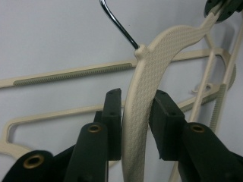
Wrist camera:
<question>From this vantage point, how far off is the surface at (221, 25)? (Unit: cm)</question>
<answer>26.4cm</answer>
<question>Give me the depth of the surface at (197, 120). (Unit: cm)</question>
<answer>18.1cm</answer>
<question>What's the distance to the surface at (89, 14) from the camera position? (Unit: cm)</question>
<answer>28.7cm</answer>
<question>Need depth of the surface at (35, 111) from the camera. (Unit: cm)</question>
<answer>19.0cm</answer>
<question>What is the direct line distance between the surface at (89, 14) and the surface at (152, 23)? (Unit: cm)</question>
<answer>11.1cm</answer>
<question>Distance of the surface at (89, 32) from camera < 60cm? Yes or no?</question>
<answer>Yes</answer>
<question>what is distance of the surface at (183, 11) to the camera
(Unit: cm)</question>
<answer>28.5cm</answer>
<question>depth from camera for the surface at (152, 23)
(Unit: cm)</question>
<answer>27.0cm</answer>
